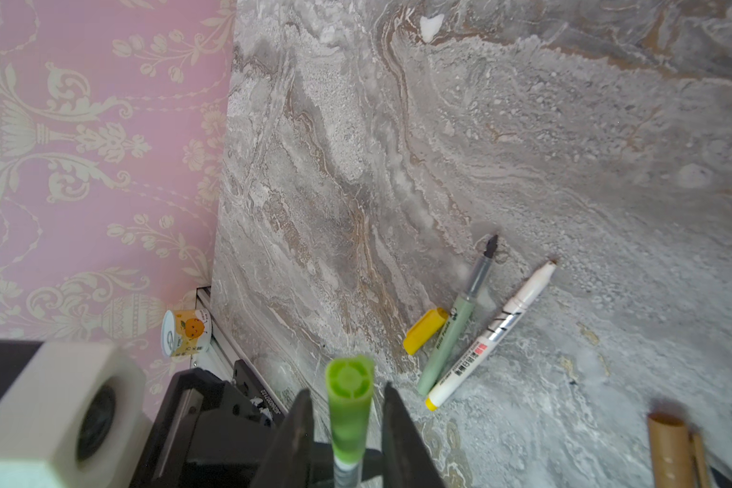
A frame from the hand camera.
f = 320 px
Prompt: If only the white pen at [517, 304] can be moved, which way, right or left, should it go in the camera image to line up with the gripper?
Response: left

Prompt: Which side of the pale green pen at [463, 306] is the midpoint between the pale green pen at [463, 306] and the lime green pen cap at [350, 372], left or right?
Response: left

Prompt: A laser rangefinder at the camera fires one pulse that strikes both the yellow cap at [432, 321] and the lime green pen cap at [350, 372]. Does the reflection off the yellow cap at [432, 321] come back later?
Response: yes

Prompt: Panning a tight window horizontally from the lime green pen cap at [350, 372] toward the pale green pen at [463, 306]: is that a pan to the right or left?
Response: right

Prompt: To back away from the white pen at [517, 304], should the gripper move toward the right or left side of the image?
Response: left

Prompt: Which would a lidar pulse from the camera bounce back from sooner: the lime green pen cap at [350, 372] or the yellow cap at [432, 321]?
Response: the lime green pen cap

